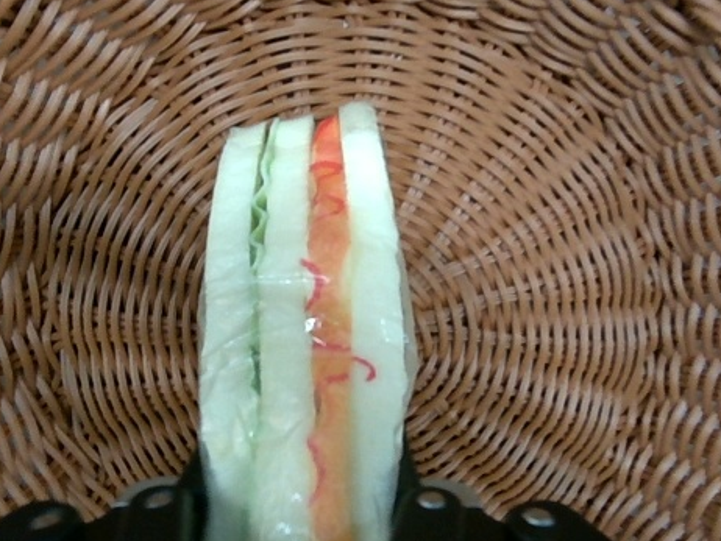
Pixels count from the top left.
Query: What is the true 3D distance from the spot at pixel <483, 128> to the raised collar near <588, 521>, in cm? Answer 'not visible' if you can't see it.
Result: not visible
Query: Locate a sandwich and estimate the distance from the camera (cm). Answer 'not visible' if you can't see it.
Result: <306, 328>, 13.9 cm
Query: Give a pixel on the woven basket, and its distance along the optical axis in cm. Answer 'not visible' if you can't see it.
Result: <601, 187>, 20.7 cm
